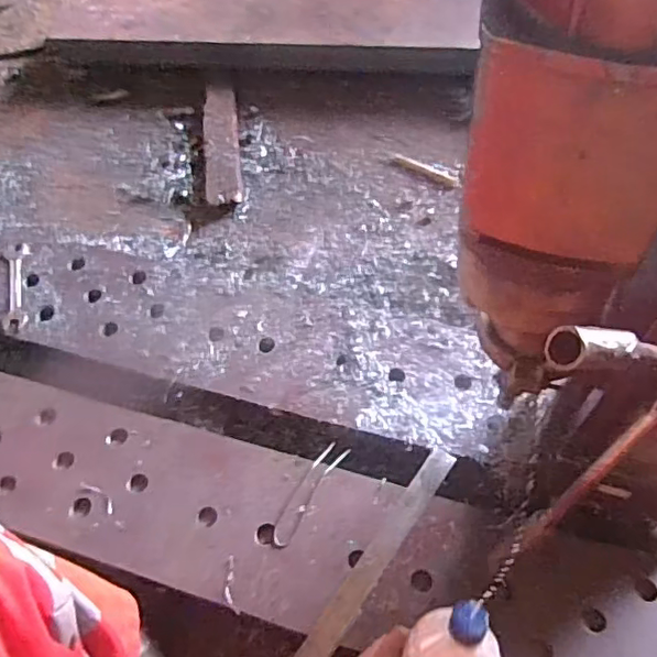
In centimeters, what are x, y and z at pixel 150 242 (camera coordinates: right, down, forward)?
(-31.9, -15.7, 114.5)

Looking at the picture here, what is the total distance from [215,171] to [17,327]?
455mm

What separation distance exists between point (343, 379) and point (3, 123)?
37.47 inches

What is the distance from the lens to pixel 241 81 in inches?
52.32

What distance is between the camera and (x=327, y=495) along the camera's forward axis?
31.21 inches

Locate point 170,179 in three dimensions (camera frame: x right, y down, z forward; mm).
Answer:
(-304, -291, 1224)

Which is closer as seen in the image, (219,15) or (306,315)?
(306,315)

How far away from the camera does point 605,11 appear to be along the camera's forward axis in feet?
0.89

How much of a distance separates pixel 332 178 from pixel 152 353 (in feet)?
1.67

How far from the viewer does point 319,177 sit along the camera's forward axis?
3.997ft

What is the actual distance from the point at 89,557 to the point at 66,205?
0.70 m

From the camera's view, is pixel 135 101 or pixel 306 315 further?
pixel 135 101

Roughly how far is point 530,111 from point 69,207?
1.06 meters

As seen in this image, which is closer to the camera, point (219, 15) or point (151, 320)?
point (151, 320)

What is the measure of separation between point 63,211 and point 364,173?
1.887ft

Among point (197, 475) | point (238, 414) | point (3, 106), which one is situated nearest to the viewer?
point (197, 475)

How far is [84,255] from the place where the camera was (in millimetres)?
1032

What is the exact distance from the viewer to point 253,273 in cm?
103.6

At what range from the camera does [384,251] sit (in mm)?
1116

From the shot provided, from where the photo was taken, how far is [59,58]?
1.33 m

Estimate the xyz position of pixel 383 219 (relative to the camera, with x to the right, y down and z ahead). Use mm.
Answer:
(106, -205, 1155)

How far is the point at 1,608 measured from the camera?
1.353 feet

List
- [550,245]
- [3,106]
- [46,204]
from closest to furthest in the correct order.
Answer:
[550,245] < [46,204] < [3,106]
